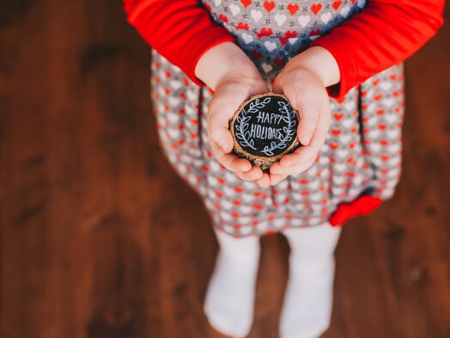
Hey, how wide's the chalkboard painted wood slice at x=264, y=129? Give it in centimeters. Round it.
6
Say the depth of the chalkboard painted wood slice at x=264, y=129. Give it in centimeters. Round it.
67
